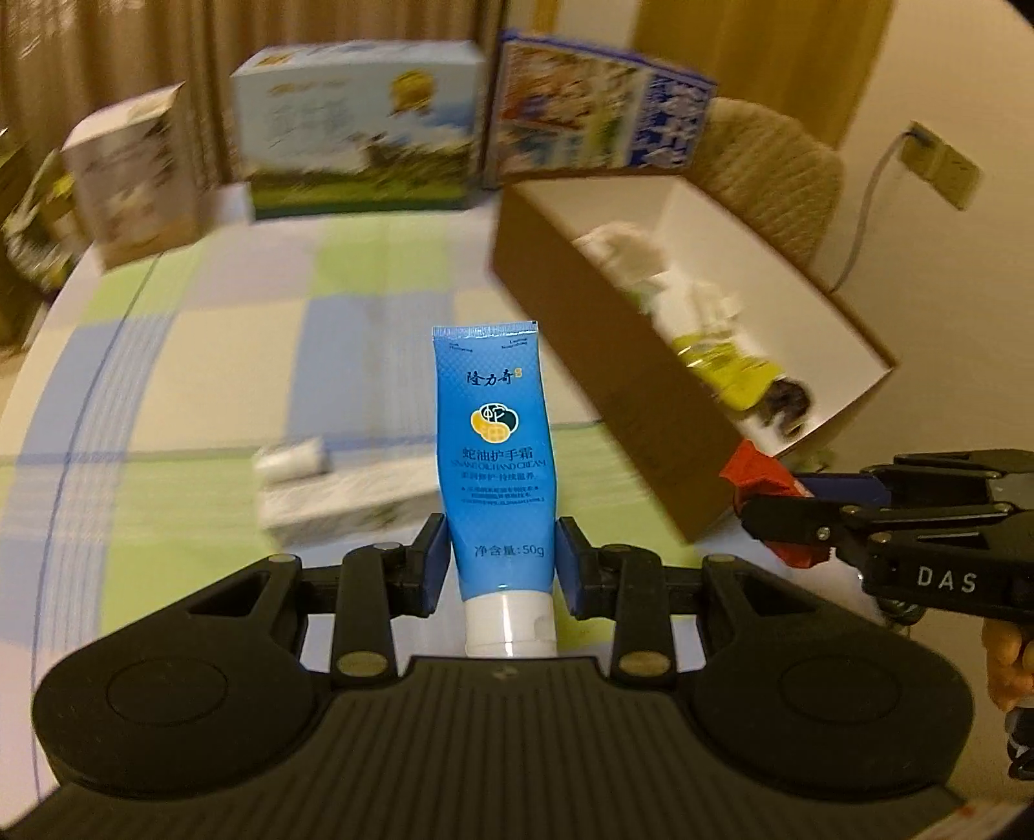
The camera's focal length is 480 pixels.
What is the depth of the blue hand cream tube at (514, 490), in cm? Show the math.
True size ≈ 3.7 cm
Edges: (442, 495), (555, 488)
Size in the image = √((555 - 442)² + (495 - 488)²) = 113 px
Distance = focal length · true size / size in the image = 480 · 3.7 / 113 = 15.7 cm
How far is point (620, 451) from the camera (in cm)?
37.2
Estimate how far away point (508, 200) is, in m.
0.406
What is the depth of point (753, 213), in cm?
71.2
